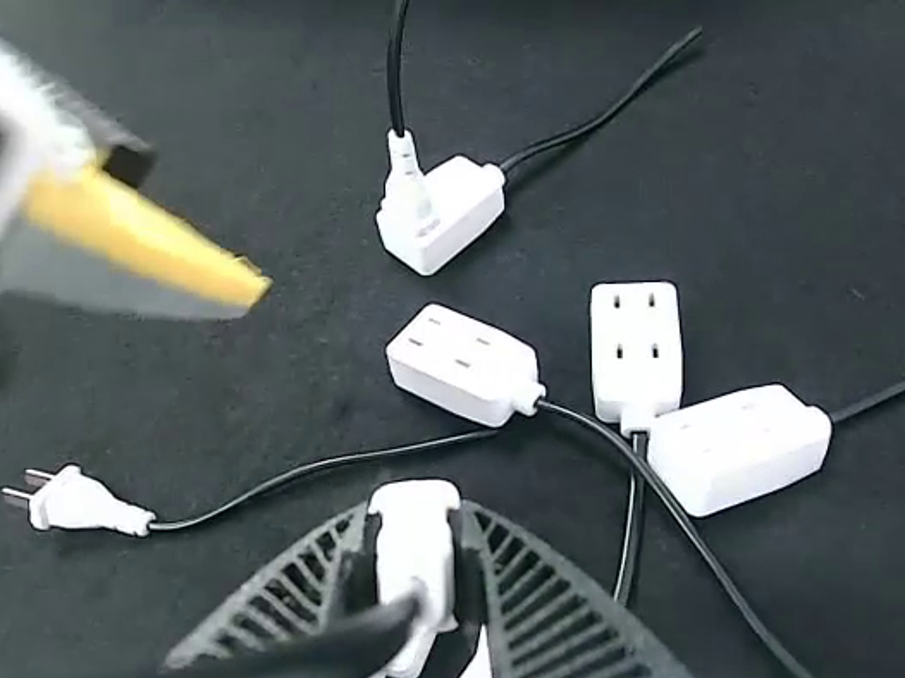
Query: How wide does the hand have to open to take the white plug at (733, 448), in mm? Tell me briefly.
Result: 33 millimeters, roughly.
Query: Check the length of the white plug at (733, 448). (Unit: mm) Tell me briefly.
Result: around 53 millimeters
